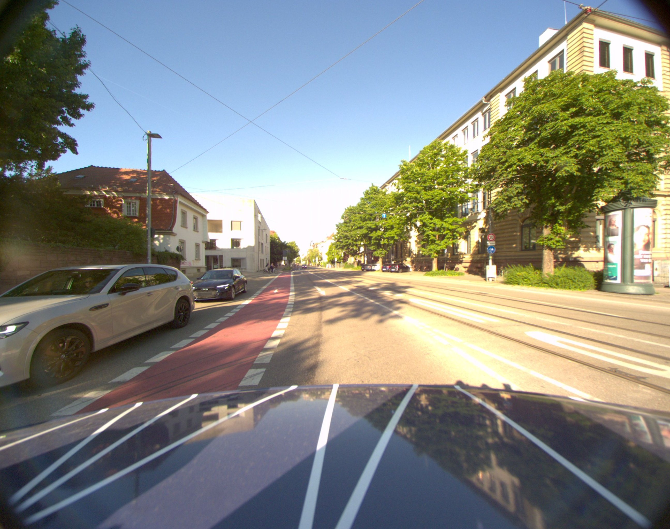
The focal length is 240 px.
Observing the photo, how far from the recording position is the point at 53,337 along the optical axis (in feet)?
10.3

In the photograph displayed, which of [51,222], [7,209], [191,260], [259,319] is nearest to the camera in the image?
[259,319]

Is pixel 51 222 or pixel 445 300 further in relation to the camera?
pixel 51 222

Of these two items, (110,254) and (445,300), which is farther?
(110,254)

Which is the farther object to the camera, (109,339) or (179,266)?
(179,266)

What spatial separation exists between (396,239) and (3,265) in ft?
132

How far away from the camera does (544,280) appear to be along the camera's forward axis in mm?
13990

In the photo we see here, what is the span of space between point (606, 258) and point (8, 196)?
26972 millimetres

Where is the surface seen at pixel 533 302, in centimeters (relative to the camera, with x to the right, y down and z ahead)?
(818, 145, 977)

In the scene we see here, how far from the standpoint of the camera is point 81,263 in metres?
11.2

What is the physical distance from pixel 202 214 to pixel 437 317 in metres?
29.6

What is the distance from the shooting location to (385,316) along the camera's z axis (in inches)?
292

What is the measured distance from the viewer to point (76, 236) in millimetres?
12198

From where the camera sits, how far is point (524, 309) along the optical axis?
806 cm

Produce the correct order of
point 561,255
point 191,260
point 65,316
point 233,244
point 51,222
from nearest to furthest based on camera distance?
point 65,316
point 51,222
point 561,255
point 191,260
point 233,244

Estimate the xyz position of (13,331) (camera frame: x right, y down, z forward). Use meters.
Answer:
(-3.89, 0.77, 2.84)

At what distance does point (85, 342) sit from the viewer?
358 centimetres

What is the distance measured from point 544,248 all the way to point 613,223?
3.26 metres

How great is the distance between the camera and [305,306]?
369 inches

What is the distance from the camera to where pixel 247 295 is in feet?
42.9

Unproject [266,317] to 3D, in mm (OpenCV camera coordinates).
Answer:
(-2292, 1633, 7713)

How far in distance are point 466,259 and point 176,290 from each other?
30572 mm

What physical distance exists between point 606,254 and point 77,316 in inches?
755
